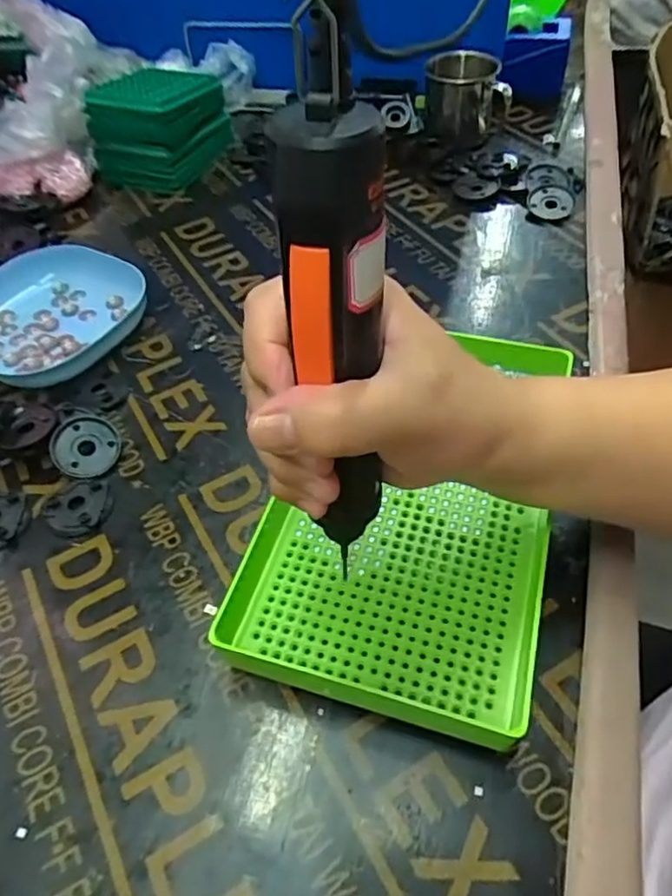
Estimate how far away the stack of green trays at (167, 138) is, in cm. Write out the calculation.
Edge pixels: (89, 130), (233, 131)
True size ≈ 15.0 cm
Size in the image = √((233 − 89)² + (131 − 130)²) = 144 px
Focal length ≈ 620 px
Depth = focal length × true size / size in the image = 620 × 15.0 / 144 = 64.6 cm
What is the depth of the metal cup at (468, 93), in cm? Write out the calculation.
Edge pixels: (463, 49), (463, 147)
True size ≈ 10.2 cm
Size in the image = 147 − 49 = 98 px
Depth = focal length × true size / size in the image = 620 × 10.2 / 98 = 64.5 cm
